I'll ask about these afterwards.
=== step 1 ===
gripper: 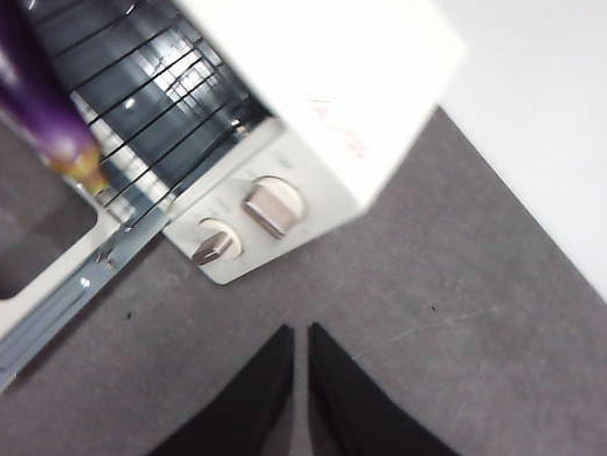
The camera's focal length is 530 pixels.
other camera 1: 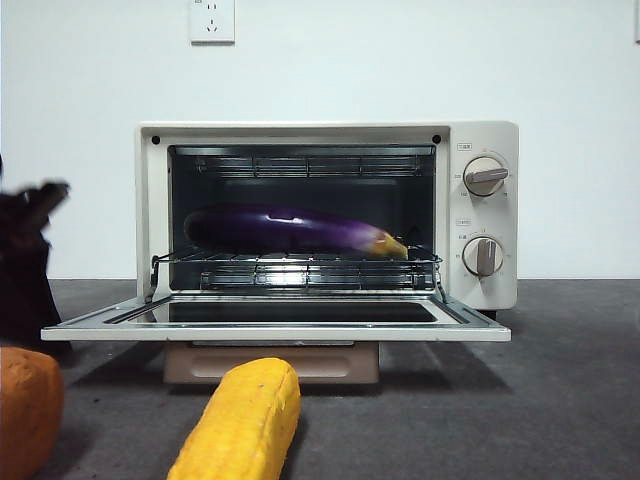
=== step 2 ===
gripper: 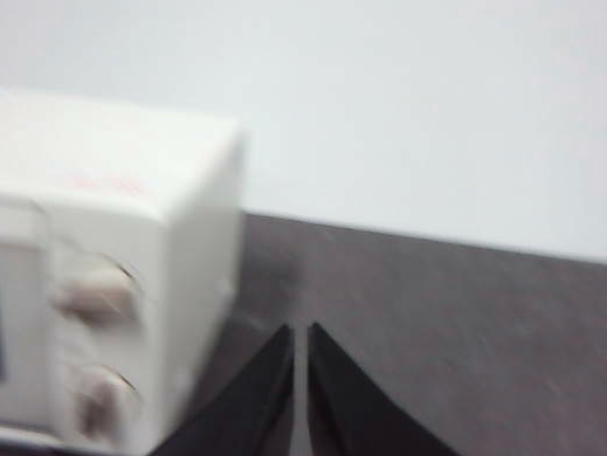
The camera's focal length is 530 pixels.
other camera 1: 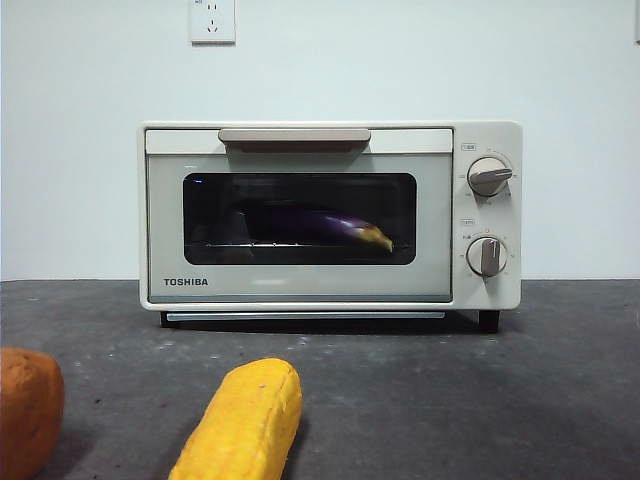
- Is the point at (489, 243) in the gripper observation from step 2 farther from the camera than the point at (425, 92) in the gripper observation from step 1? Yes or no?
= yes
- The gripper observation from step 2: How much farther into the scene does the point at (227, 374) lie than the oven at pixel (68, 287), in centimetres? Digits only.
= 17.2
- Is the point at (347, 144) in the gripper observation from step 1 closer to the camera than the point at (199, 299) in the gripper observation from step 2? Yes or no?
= yes
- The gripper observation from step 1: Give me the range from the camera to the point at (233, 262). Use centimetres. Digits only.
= 38.7
